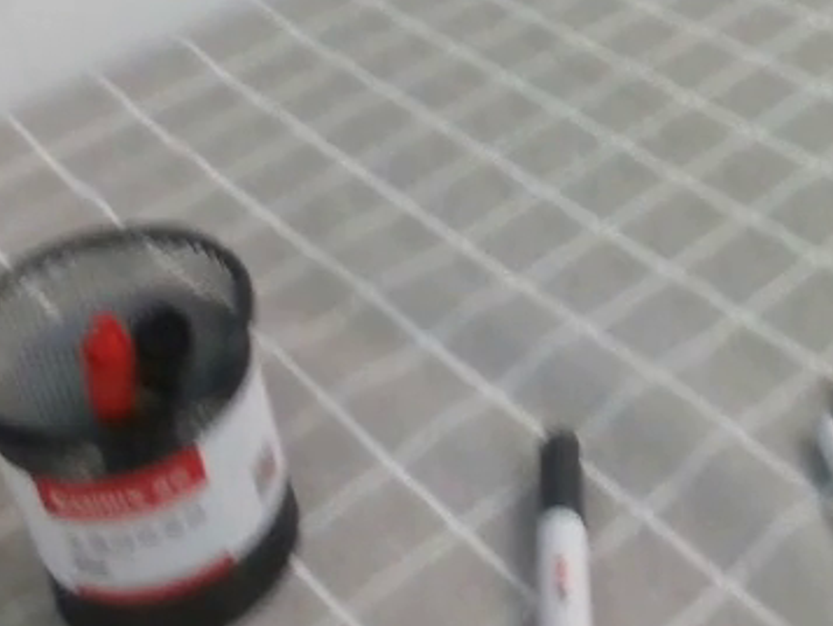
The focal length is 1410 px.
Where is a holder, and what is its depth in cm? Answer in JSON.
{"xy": [115, 461], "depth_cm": 39.5}
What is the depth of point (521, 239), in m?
0.56
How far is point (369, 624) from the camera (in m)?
0.43
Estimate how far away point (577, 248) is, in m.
0.56
